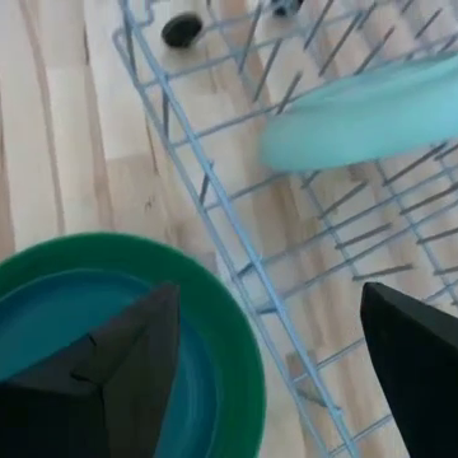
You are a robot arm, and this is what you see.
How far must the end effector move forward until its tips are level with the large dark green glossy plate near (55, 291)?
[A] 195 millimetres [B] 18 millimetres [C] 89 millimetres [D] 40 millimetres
A
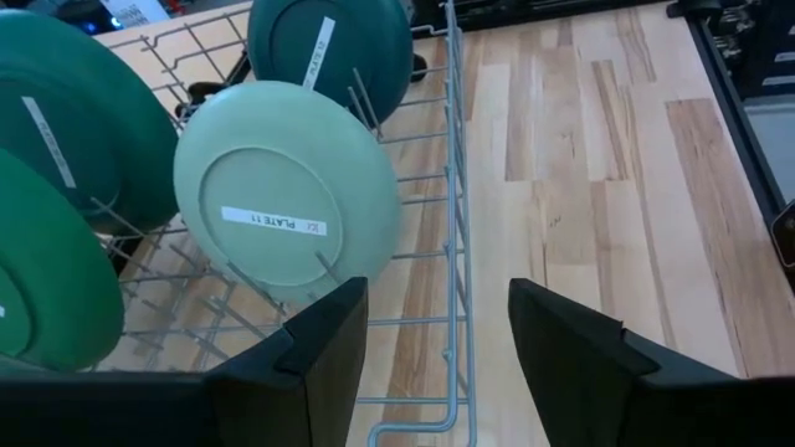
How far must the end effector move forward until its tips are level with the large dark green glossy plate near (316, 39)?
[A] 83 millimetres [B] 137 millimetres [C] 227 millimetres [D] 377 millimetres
D
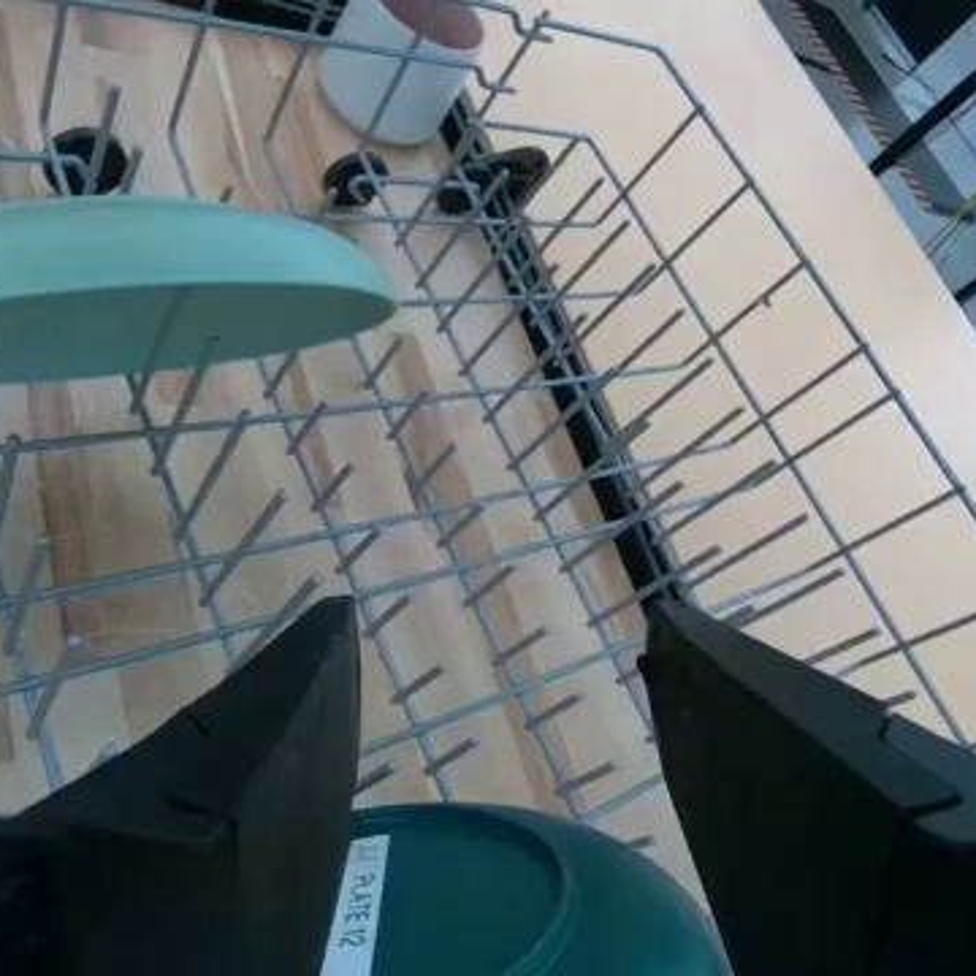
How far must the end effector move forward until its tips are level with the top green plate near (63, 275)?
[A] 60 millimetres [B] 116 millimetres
B
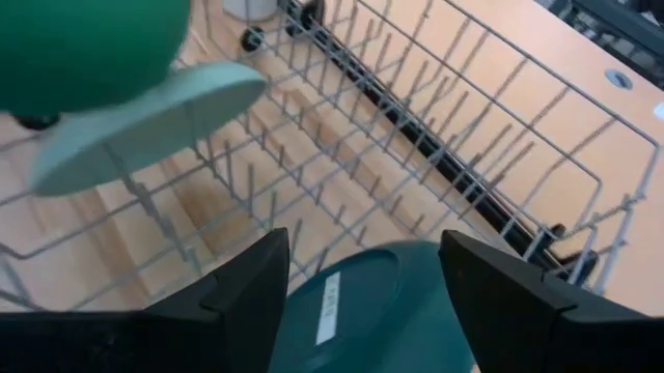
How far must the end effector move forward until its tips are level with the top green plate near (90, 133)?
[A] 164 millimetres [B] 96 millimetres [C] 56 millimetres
B
